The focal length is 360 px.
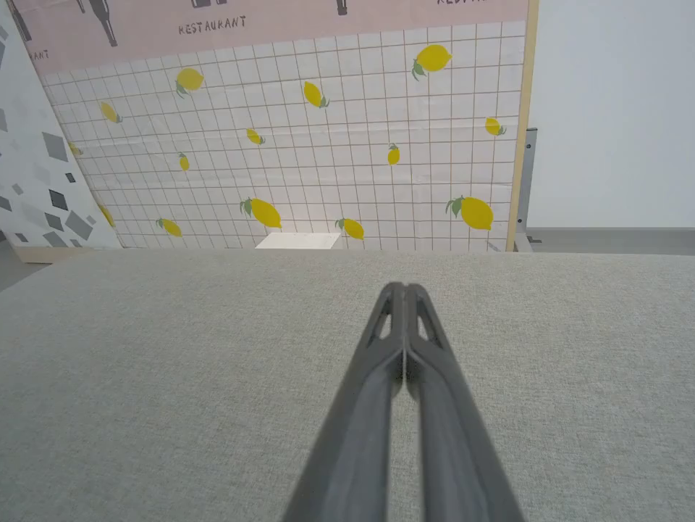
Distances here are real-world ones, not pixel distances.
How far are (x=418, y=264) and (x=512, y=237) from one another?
1.722 feet

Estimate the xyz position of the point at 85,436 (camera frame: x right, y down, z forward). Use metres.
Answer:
(-0.173, 0.116, 0.250)

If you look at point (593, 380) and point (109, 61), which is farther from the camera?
point (109, 61)

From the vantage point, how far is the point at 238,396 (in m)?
0.26

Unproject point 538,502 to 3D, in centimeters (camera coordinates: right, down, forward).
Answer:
(10.3, 13.1, 17.9)

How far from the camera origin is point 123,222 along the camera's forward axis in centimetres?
114.3

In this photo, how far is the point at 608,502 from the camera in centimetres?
17.0

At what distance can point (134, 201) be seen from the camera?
1.09m

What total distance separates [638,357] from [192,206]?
1.05 metres

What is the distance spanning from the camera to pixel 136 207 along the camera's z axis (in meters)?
1.10

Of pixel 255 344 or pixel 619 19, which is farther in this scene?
pixel 619 19

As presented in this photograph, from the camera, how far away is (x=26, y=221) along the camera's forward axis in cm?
125.8

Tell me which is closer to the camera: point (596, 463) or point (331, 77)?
point (596, 463)

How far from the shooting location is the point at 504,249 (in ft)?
2.70

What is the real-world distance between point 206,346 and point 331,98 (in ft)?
2.08

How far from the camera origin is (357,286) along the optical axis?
13.95 inches

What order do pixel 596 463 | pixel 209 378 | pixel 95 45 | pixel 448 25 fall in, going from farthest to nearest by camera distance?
pixel 95 45 > pixel 448 25 > pixel 209 378 > pixel 596 463

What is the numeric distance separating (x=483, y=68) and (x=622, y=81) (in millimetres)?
360

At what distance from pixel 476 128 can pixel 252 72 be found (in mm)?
500

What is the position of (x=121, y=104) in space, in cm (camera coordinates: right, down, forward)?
(-55.7, -38.7, 93.3)

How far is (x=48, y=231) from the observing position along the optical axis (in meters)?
1.25

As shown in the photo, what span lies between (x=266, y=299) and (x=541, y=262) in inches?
11.37

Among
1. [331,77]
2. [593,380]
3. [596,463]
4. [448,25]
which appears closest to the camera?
[596,463]
